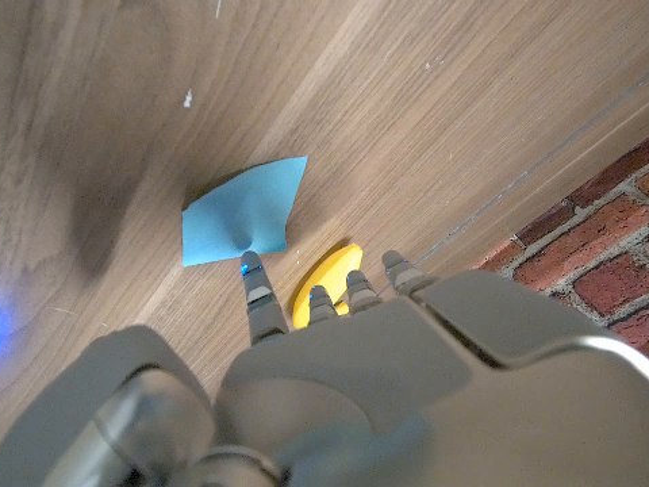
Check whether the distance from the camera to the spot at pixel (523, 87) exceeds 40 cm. no
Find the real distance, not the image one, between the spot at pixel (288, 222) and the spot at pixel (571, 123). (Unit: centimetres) They're about 33.4 cm apart.
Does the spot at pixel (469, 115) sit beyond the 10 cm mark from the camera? yes
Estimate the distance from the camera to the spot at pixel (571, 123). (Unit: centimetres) I'd say 36.9 cm.
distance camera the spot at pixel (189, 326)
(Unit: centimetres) Estimated at 26.3 cm.
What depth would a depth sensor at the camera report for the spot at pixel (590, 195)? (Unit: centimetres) It's about 58.8 cm away.
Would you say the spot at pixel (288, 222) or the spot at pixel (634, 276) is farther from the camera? The spot at pixel (634, 276), by depth.
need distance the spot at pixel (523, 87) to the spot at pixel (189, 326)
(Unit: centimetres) approx 33.0 cm
